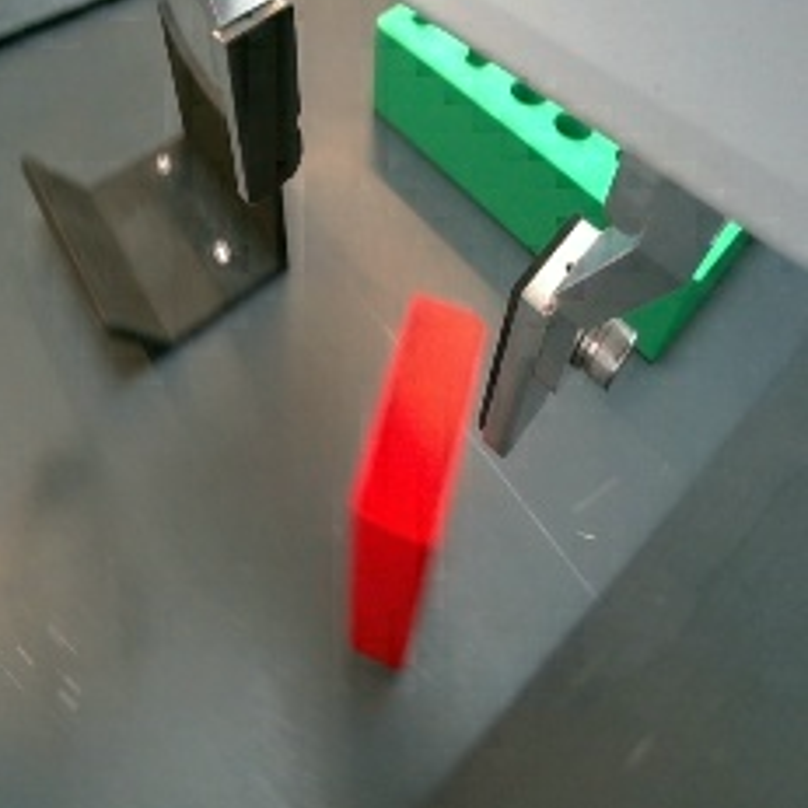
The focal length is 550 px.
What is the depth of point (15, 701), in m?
0.221
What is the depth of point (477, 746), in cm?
20.6
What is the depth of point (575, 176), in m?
0.287
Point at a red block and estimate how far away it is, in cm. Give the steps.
Location: (404, 484)
Edge pixels: (363, 469), (450, 493)
Size in the image = √((450 − 363)² + (493 − 469)²) = 90 px
True size ≈ 2.5 cm
Distance from the camera = focal length × true size / size in the image = 550 × 2.5 / 90 = 15.3 cm
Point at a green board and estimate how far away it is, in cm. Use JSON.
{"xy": [533, 166], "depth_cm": 30.4}
